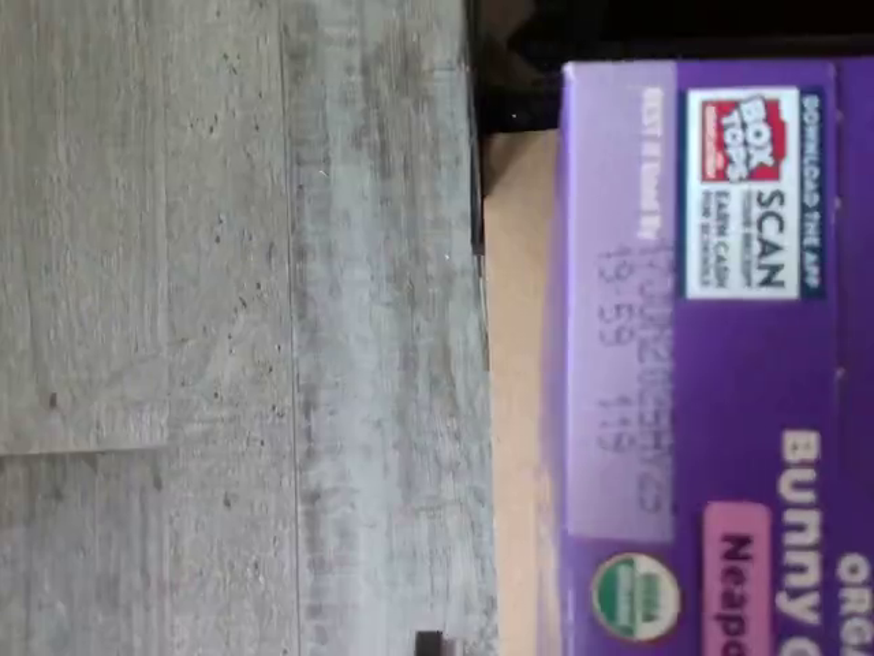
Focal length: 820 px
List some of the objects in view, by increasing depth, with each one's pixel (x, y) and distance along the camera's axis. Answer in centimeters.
- purple cardboard box: [710, 399]; 9.4 cm
- brown cardboard box: [519, 170]; 30.3 cm

